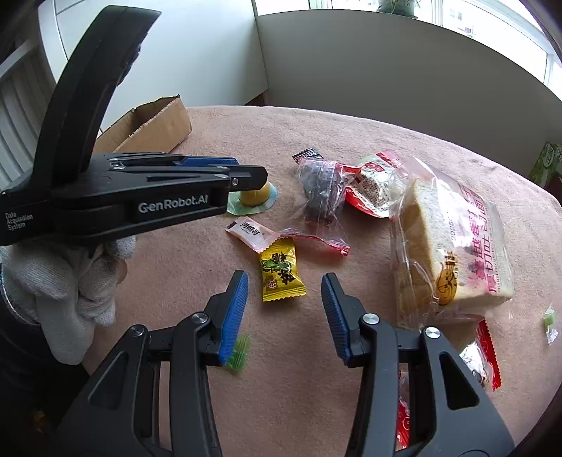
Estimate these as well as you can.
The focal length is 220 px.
Prompt: Tell me how far into the scene the spot at pixel (281, 98) sits, measured from the camera.
Response: around 29.8 inches

Prompt: ok so the spot at pixel (279, 195) and the spot at pixel (406, 204), which one is further away from the camera in this shot
Response: the spot at pixel (279, 195)

Prompt: How much farther off is the spot at pixel (317, 69) than the spot at pixel (156, 276)?
Response: around 17.2 inches

Prompt: Verify: the spot at pixel (206, 188) has smaller depth from the camera than the spot at pixel (372, 135).
Response: yes

